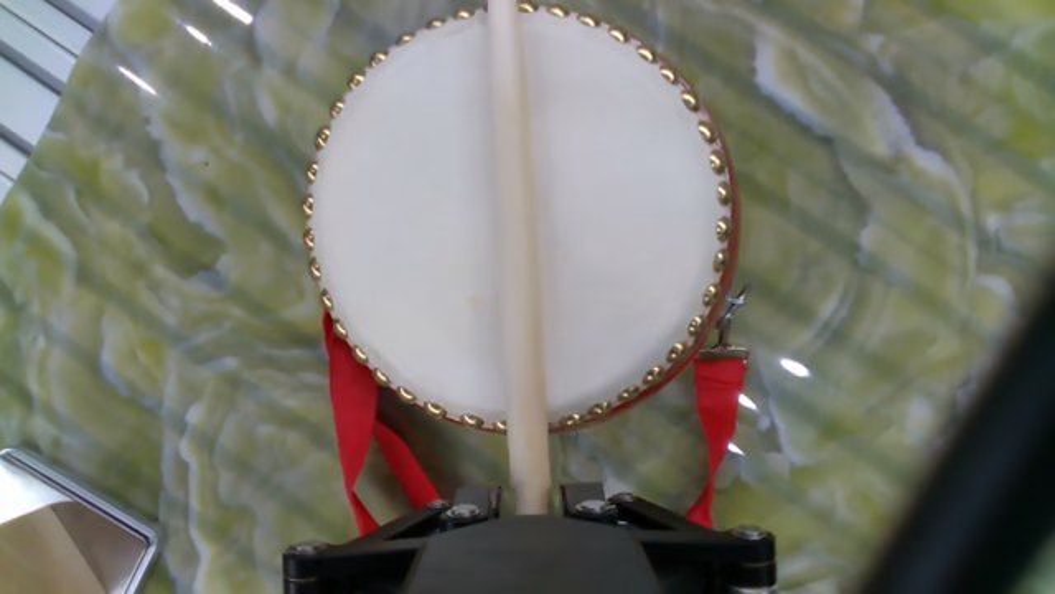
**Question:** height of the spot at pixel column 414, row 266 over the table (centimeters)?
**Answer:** Approx. 11.0 cm

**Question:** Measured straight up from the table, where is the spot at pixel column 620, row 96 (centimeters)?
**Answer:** Approx. 10.9 cm

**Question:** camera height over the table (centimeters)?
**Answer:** Approx. 38.8 cm

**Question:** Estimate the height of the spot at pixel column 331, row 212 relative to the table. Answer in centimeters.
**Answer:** Approx. 10.7 cm

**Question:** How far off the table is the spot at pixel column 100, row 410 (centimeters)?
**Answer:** Approx. 0.0 cm

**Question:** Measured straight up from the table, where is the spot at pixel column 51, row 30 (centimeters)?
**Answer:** Approx. 0.0 cm

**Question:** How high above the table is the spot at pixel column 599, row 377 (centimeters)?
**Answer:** Approx. 10.9 cm

